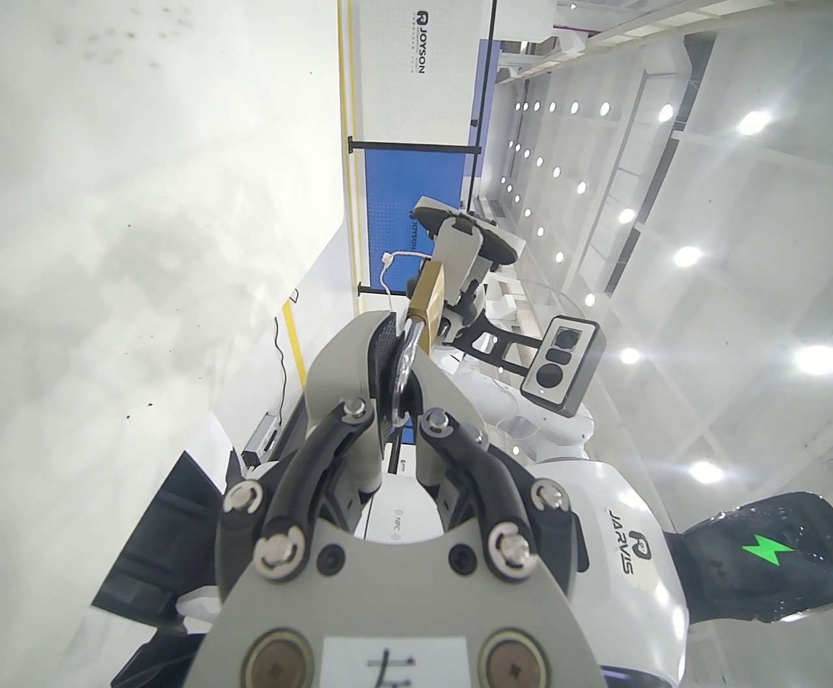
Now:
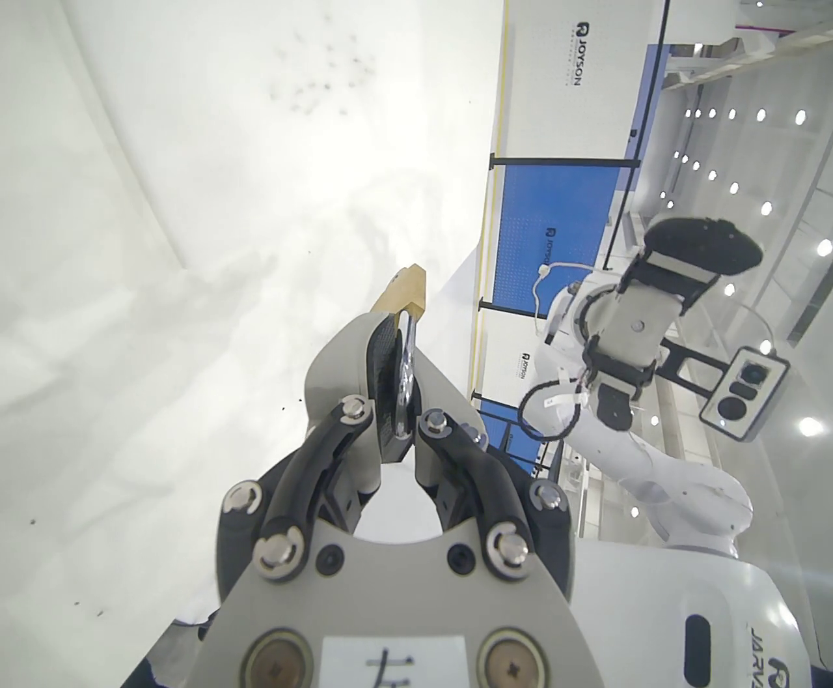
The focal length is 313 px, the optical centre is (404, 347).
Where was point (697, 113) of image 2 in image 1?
[525, 106]
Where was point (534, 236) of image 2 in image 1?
[400, 220]
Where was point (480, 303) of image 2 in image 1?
[359, 289]
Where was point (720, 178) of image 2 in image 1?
[545, 164]
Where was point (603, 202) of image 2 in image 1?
[454, 187]
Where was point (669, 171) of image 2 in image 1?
[506, 158]
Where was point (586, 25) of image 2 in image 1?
[425, 14]
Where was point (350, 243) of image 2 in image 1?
[185, 216]
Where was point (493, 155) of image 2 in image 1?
[351, 138]
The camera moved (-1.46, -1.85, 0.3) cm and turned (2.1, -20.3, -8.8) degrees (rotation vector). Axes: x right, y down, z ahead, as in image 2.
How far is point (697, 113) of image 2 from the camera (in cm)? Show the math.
Same point in image 1: (525, 106)
Lens distortion: too large to triangulate
Estimated depth ~ 535.8 cm
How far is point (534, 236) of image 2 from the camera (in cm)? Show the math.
Same point in image 1: (400, 220)
Lens distortion: small
With the camera's turn undone = (400, 220) rotated by (-2.1, 20.3, 8.8) degrees = (535, 234)
Parallax in y = 234 - 236 = -2 px, too small to triangulate
Estimated depth ~ 316.0 cm
